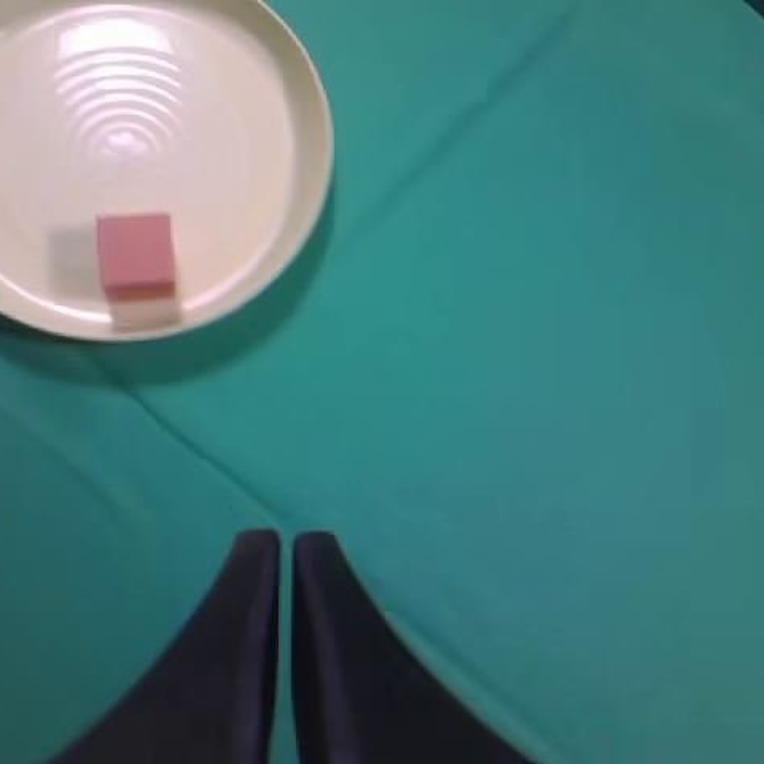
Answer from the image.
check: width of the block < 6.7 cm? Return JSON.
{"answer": true}
